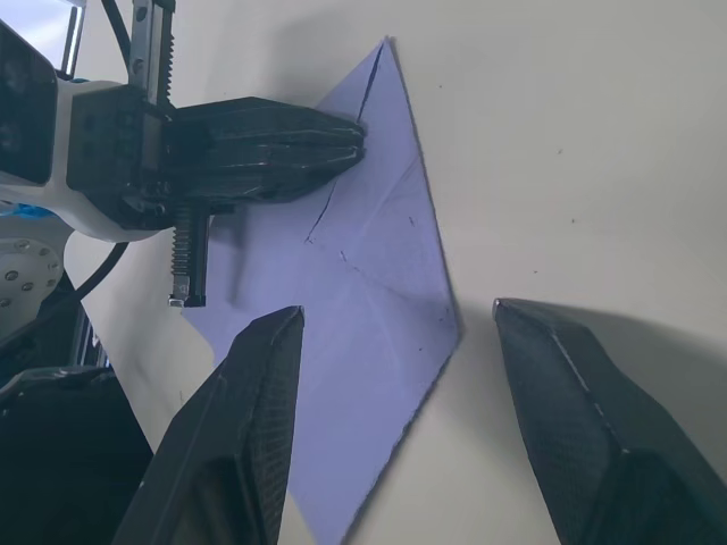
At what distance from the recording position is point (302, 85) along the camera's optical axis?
0.578 feet

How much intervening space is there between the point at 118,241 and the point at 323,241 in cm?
9.4

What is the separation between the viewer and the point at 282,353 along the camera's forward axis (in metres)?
0.078

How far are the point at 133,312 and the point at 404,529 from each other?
0.246 m

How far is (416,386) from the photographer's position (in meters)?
0.118

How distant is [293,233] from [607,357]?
0.406 feet

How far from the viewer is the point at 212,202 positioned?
0.538 feet

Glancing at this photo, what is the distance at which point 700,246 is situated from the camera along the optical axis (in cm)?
8.0

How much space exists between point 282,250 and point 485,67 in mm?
99

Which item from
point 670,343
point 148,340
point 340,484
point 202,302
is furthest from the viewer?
point 148,340

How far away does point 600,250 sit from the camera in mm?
92

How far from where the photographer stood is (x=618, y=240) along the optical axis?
90 millimetres

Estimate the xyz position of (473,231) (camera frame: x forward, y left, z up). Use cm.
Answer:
(11.2, -2.8, 1.0)

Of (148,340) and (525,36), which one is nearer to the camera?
(525,36)

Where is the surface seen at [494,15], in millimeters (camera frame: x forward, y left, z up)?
(114, -34, 66)

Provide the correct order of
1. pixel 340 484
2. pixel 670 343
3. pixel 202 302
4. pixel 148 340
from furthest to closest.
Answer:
pixel 148 340 > pixel 202 302 > pixel 340 484 > pixel 670 343

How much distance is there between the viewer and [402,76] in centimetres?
13.7

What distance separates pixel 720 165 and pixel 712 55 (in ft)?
0.069

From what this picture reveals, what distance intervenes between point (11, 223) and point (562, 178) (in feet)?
0.802

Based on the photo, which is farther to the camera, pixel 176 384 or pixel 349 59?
pixel 176 384

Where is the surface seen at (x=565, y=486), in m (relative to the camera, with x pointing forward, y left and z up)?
(0.069, -0.032, -0.034)

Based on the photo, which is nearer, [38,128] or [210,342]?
[38,128]

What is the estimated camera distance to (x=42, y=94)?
0.461 ft
